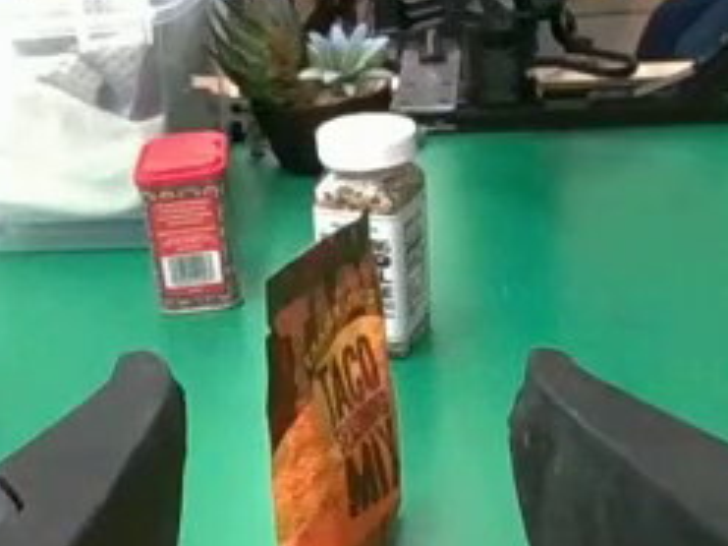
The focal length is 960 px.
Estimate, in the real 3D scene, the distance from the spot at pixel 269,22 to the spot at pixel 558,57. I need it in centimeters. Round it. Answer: approx 25 centimeters
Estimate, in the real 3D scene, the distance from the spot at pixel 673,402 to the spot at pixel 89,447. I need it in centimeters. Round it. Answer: approx 38 centimeters
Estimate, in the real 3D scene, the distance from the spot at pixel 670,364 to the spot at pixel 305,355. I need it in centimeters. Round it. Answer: approx 23 centimeters
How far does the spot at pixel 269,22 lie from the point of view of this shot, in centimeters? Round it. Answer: 69 centimeters or so.
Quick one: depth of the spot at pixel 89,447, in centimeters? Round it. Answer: Somewhere near 8 centimeters.
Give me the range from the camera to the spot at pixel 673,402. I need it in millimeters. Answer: Maybe 425 millimeters.
